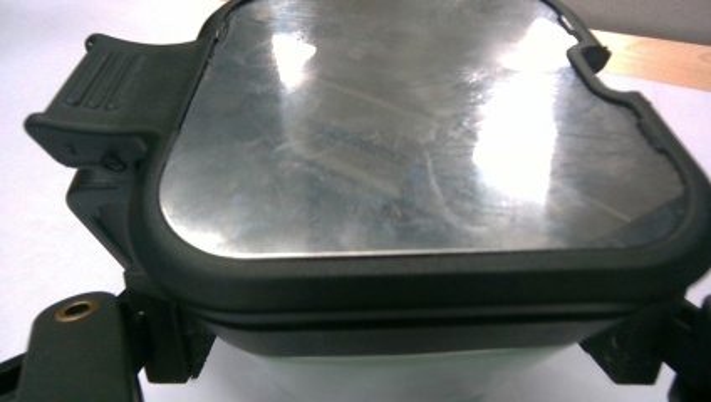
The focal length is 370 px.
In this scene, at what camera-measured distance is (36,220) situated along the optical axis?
0.17 meters

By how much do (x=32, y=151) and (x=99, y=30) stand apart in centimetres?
13.8

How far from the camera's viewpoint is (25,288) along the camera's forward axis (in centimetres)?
14.5

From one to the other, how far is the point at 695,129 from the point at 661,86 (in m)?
0.03

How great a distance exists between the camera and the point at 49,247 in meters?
0.16

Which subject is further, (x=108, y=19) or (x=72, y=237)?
(x=108, y=19)

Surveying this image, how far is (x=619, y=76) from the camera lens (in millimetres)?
196

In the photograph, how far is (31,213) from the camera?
0.17 metres

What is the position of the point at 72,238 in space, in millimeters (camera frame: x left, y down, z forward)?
(123, 17, 158)

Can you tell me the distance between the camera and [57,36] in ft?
0.92

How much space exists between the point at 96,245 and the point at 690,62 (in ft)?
1.02

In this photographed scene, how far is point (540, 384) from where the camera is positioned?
4.31 inches

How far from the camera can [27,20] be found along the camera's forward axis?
30.1 cm

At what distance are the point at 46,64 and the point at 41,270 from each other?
0.607 ft

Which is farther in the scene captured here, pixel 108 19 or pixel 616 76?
pixel 108 19

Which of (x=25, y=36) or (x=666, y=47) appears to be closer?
(x=666, y=47)

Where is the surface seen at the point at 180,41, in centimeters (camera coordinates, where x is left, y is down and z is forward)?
(12.6, -11.6, 26.2)
